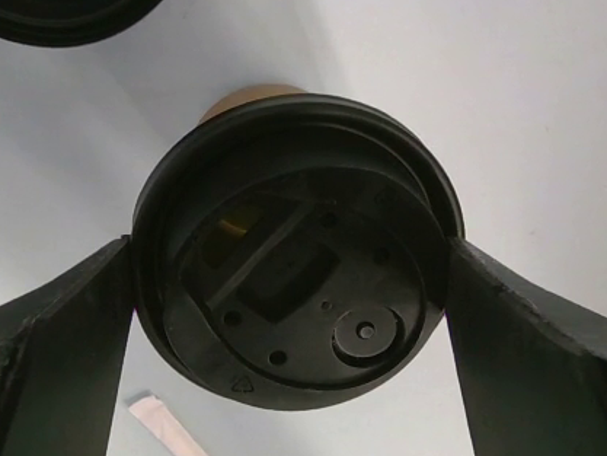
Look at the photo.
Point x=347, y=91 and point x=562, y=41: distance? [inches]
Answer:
3.5
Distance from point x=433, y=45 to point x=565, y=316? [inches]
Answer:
5.8
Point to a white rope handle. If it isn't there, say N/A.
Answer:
N/A
